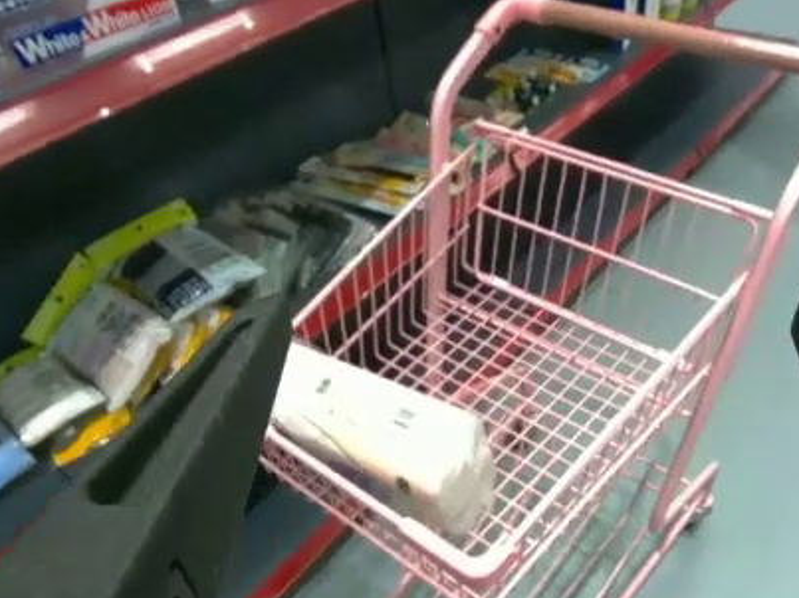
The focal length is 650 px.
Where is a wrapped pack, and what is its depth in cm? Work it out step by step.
Pixel: (379, 442)
Opposite edges: (369, 477), (405, 386)
Span in the image = √((405 − 369)² + (477 − 386)²) = 98 px
Real span ≈ 7.7 cm
Depth = focal length × real span / span in the image = 650 × 7.7 / 98 = 51.1 cm
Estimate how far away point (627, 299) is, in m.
1.59
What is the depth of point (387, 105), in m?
1.25
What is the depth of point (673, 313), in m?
1.56
